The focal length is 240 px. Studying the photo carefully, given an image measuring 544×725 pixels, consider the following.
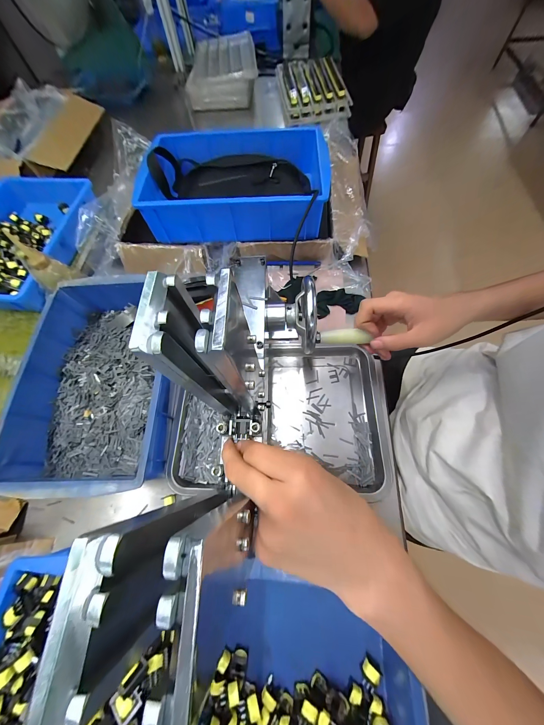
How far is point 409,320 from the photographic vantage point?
295mm

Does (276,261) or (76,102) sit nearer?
(276,261)

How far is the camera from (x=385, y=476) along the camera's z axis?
14.12 inches

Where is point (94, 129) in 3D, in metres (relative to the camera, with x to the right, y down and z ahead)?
(-0.602, -0.793, 0.810)

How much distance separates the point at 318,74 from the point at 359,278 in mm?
769

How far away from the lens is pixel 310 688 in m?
0.29

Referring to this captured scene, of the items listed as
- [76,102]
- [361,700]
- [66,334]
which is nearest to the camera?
[361,700]

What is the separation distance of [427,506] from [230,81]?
1265mm

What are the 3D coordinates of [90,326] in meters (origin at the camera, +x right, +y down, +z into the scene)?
(-0.379, -0.075, 0.497)

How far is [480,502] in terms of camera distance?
12.66 inches

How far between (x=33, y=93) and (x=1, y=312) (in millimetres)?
825

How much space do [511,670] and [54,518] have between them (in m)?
0.59

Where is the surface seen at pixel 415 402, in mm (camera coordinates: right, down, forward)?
(265, 75, 442)

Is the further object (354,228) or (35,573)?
(354,228)

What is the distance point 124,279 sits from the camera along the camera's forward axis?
1.484 ft

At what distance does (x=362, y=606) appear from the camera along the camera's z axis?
0.17 metres

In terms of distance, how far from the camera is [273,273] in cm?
52.4

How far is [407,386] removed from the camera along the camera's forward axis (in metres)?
0.48

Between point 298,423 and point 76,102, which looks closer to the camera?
point 298,423

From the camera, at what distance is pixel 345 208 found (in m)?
0.54

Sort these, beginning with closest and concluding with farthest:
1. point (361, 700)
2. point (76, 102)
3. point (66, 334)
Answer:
point (361, 700) → point (66, 334) → point (76, 102)

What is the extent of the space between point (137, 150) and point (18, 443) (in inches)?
28.59

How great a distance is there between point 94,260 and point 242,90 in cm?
79.7
